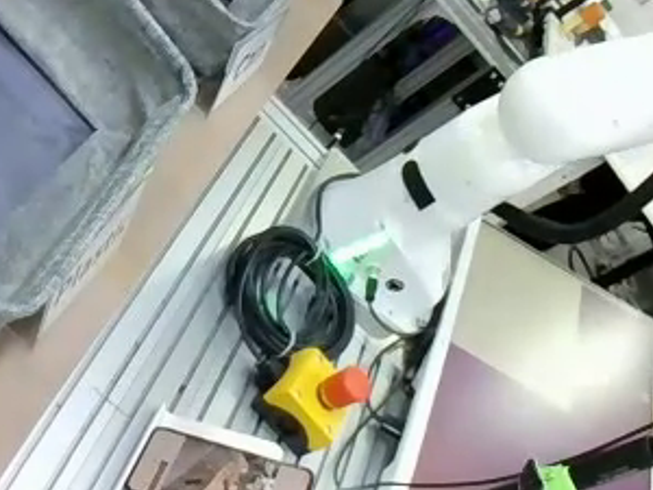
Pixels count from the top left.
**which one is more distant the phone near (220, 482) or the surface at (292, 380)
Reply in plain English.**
Farther: the surface at (292, 380)

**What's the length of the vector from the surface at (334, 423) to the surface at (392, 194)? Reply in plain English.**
My estimate is 27.5cm.

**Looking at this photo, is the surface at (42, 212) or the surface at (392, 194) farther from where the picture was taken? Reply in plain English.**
The surface at (392, 194) lies farther out.

